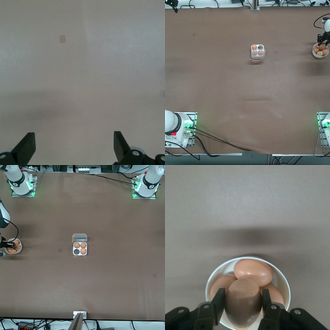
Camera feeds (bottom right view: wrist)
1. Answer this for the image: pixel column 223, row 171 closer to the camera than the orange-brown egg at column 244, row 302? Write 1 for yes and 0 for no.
0
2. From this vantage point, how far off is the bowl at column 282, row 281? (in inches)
Its depth is about 7.5 inches.
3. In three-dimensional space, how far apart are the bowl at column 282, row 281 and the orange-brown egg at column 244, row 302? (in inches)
approx 3.1 inches
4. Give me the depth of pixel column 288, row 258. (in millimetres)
Looks like 215 millimetres.
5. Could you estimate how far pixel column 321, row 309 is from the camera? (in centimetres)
It's 23.2 centimetres away.
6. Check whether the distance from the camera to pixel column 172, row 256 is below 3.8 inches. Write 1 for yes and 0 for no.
0
